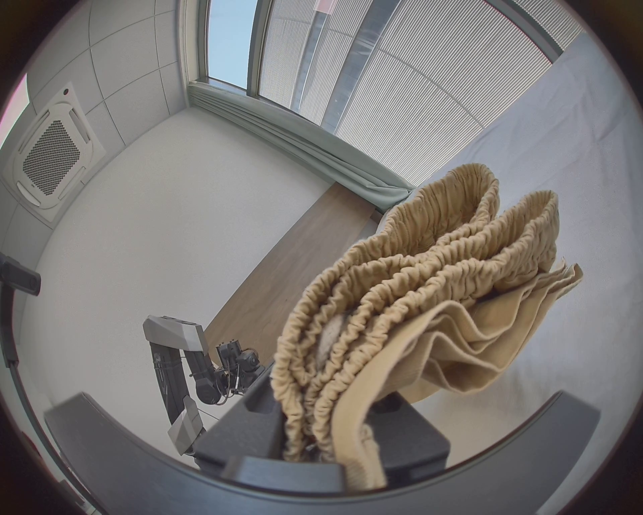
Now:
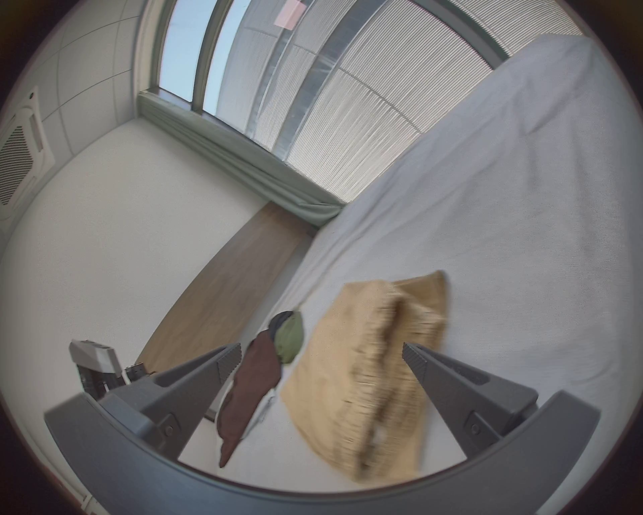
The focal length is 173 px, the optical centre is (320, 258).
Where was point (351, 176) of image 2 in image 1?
[419, 159]
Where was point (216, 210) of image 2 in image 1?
[282, 192]
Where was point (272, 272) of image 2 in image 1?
[340, 253]
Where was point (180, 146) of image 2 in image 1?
[238, 132]
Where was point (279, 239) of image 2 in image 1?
[346, 221]
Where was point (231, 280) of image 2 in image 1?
[301, 260]
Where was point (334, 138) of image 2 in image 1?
[403, 120]
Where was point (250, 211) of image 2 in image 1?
[316, 193]
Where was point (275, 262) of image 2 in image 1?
[343, 243]
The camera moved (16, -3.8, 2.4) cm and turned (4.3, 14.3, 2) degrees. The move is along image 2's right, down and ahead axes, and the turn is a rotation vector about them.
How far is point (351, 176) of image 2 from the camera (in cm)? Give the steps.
Match in image 1: (419, 159)
Lens distortion: too large to triangulate
Estimated depth ≈ 108.5 cm
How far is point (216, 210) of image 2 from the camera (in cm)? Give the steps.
Match in image 1: (282, 192)
Lens distortion: too large to triangulate
Estimated depth ≈ 112.0 cm
